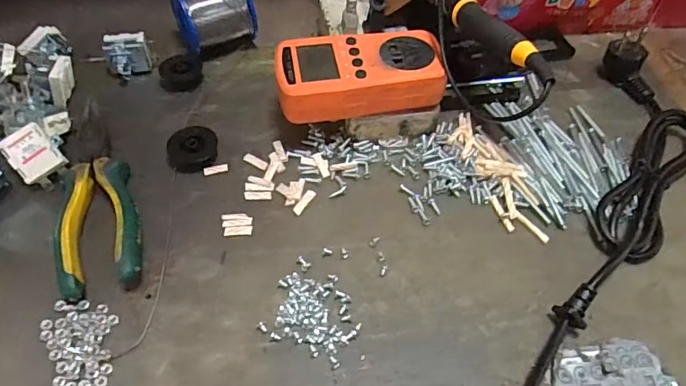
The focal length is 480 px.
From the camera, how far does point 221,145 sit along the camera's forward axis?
0.395 metres

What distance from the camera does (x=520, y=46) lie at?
0.336 metres

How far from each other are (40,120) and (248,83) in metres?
0.169

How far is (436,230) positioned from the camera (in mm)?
353

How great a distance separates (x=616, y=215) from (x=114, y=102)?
41.7 cm

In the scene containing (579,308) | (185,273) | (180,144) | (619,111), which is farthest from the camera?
(619,111)

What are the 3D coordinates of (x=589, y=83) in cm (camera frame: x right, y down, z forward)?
(23.3, -10.3, 45.8)

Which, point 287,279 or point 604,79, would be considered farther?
point 604,79

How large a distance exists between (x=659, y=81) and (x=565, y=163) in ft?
0.564

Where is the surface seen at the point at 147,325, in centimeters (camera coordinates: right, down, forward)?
(-12.2, 8.3, 30.3)

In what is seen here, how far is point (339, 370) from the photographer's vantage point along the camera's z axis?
289mm

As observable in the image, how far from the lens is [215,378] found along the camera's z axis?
0.286 metres

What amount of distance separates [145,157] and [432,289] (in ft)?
0.806

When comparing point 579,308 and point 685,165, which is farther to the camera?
point 685,165

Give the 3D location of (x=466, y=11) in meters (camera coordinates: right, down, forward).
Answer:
(0.102, -0.149, 0.398)

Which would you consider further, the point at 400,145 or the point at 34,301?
the point at 400,145

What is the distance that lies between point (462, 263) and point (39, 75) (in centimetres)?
37.6

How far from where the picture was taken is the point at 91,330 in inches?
11.73

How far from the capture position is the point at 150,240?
341mm

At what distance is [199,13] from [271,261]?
244 mm

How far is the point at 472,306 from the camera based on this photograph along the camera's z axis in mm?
316

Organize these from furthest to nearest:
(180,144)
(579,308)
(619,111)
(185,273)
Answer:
(619,111), (180,144), (185,273), (579,308)

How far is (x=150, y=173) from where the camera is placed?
0.378 meters
